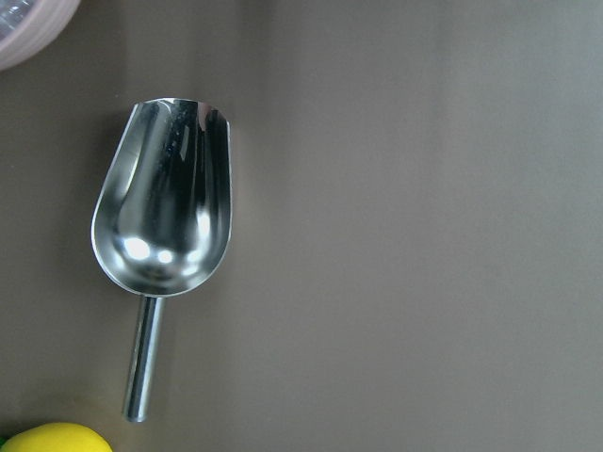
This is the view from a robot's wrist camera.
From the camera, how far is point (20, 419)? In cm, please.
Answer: around 38.3 centimeters
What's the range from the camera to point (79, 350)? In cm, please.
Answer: around 37.4 centimeters
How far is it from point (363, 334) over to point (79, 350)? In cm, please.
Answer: around 24.4 centimeters
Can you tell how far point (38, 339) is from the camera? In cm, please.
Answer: around 37.2 centimeters
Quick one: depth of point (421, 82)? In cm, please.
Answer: around 34.3 centimeters
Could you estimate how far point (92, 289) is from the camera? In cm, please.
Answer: around 36.6 centimeters
